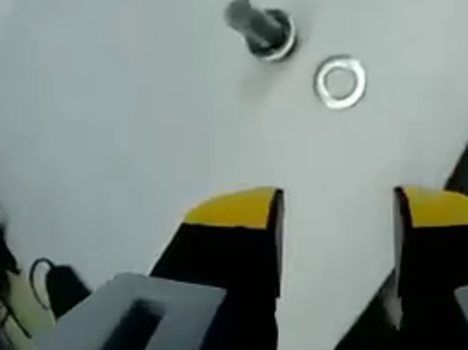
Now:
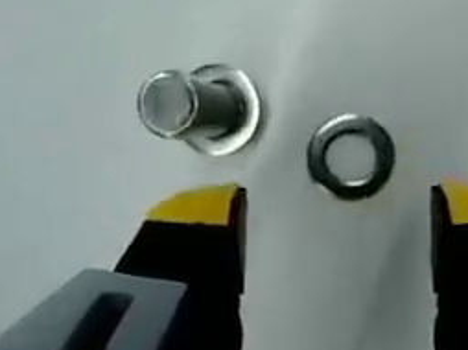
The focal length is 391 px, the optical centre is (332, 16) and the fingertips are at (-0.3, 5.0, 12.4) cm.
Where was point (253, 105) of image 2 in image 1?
[291, 35]
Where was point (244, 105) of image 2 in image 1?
[286, 32]
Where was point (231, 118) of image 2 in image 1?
[276, 39]
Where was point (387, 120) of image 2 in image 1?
[370, 66]
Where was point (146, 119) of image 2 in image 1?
[225, 15]
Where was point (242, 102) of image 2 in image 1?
[285, 30]
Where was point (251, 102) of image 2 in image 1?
[290, 32]
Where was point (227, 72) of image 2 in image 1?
[280, 15]
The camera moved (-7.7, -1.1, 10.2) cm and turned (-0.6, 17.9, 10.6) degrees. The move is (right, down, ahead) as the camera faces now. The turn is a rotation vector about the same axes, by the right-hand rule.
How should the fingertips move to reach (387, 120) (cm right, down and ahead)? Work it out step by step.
Match in image 1: (370, 66)
Lens distortion: small
Without the rotation = (370, 66) rotated by (0.6, -17.9, -10.6) degrees = (256, 66)
Disparity in x = 256 - 387 = -131 px
Pixels from centre = 256 - 332 = -76 px
Depth = (focal length * move right - pixels from centre * move ahead) / disparity = (391 * (-7.7) - (-76) * 10.2) / (-131) = (-3010.7 - (-775.2)) / (-131) = -2235.5 / (-131) = 17.1 cm
Right of the camera ≈ 2.5 cm
Down from the camera ≈ 4.7 cm
Offset = (right, down, depth) - fingertips = (2.5, 4.7, 17.1) - (-0.3, 5.0, 12.4) = (2.8, -0.3, 4.7) cm
If I closed now, would that point be between the fingertips? no
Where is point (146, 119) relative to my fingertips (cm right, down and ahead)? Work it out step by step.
Match in image 1: (225, 15)
Lens distortion: too large to triangulate
Estimated depth ≈ 9.3 cm
Right of the camera ≈ -4.9 cm
Down from the camera ≈ 2.8 cm
Offset = (right, down, depth) - fingertips = (-4.9, 2.8, 9.3) - (-0.3, 5.0, 12.4) = (-4.6, -2.2, -3.1) cm
If I closed now, would that point be between the fingertips? no
